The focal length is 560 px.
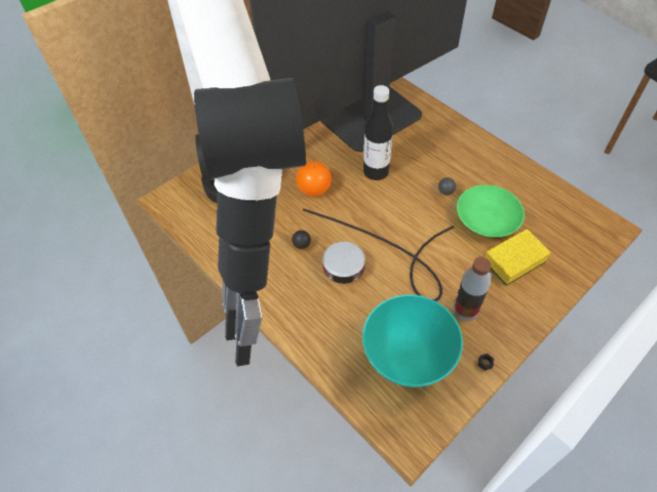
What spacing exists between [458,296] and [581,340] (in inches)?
46.54

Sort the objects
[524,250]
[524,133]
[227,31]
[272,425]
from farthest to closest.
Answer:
[524,133]
[272,425]
[524,250]
[227,31]

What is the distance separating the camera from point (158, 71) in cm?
122.3

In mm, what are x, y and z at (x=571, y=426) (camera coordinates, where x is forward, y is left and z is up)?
(443, -196, -147)

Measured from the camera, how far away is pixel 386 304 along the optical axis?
3.348ft

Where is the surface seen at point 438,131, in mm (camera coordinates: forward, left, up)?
(1366, -272, 281)

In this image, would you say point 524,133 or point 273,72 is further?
point 524,133

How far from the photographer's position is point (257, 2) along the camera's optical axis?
96.8 cm

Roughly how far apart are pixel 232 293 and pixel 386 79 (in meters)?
0.745

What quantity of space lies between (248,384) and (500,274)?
3.592ft

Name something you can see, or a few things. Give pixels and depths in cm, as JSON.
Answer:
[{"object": "ball", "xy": [447, 186], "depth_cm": 121.6}, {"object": "sponge", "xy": [516, 256], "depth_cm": 110.2}, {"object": "bottle", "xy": [378, 137], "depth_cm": 116.9}]

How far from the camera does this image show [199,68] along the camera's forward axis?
2.102 feet

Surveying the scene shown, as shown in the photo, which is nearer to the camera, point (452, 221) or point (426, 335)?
point (426, 335)

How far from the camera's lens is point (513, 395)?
1.860 metres

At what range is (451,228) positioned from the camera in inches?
46.66

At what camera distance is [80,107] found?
1.150 metres

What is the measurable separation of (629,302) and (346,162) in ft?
4.541

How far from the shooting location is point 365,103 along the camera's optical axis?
1332 millimetres
